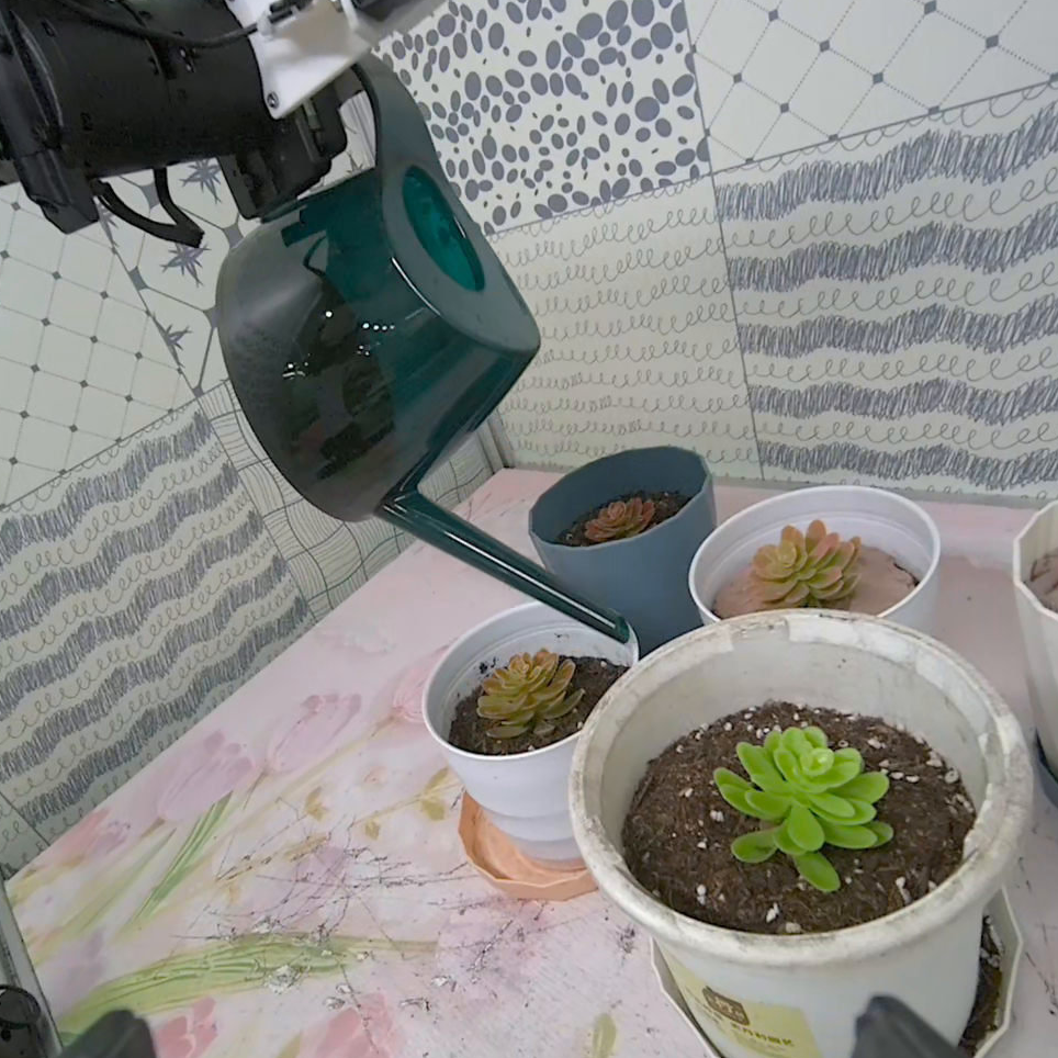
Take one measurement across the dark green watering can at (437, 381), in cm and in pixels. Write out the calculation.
Real size ≈ 16.0 cm
Edges: (278, 469), (536, 327)
Size in pixels = √((536 − 278)² + (469 − 327)²) = 294 px
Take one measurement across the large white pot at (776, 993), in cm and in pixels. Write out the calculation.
Real size ≈ 15.1 cm
Edges: (660, 947), (1004, 701)
Size in pixels = √((1004 − 660)² + (947 − 701)²) = 423 px
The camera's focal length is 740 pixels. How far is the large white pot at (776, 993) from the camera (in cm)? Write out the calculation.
Distance = focal length × real size / size in pixels = 740 × 15.1 / 423 = 26.4 cm
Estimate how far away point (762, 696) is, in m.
0.365
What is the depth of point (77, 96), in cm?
27.5
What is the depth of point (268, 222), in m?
0.396
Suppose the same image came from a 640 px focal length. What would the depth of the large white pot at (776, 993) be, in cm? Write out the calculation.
Distance = focal length × real size / size in pixels = 640 × 15.1 / 423 = 22.8 cm
